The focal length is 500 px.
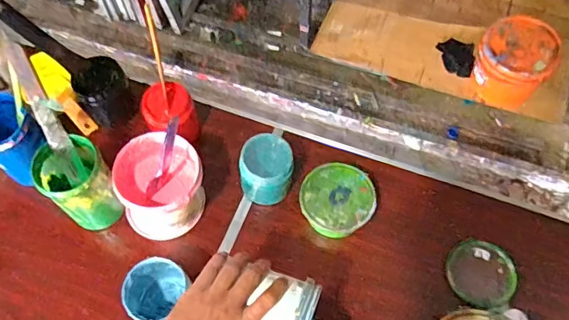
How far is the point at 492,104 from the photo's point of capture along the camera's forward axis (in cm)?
152.6

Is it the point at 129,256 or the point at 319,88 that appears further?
the point at 319,88

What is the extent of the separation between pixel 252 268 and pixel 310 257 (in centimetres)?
24.9

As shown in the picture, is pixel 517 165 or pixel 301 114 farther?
pixel 301 114

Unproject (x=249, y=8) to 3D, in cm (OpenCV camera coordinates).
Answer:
(-12.9, -55.2, 182.7)

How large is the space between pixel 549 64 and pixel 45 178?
1335 millimetres

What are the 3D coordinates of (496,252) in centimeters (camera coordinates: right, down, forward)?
(32.6, 14.3, 78.9)

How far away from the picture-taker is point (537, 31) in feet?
4.66

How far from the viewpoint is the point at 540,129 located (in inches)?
57.56

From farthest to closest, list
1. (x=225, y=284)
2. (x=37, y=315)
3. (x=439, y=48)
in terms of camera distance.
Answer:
(x=439, y=48) → (x=37, y=315) → (x=225, y=284)

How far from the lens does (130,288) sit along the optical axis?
697mm

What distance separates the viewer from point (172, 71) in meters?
1.69

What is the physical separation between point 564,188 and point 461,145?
313 millimetres

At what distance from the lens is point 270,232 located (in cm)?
82.0

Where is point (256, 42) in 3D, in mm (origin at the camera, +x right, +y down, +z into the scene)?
(-96, -407, 1739)

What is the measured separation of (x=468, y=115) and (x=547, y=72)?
0.24 meters

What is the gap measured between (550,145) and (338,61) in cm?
66.6

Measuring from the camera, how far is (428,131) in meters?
1.55

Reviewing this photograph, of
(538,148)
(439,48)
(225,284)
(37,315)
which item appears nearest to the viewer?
(225,284)

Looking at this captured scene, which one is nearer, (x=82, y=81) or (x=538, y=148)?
(x=82, y=81)

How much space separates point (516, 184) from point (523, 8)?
2.059 ft

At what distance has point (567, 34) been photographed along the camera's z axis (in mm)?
1748

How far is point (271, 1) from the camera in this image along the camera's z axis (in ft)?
5.98
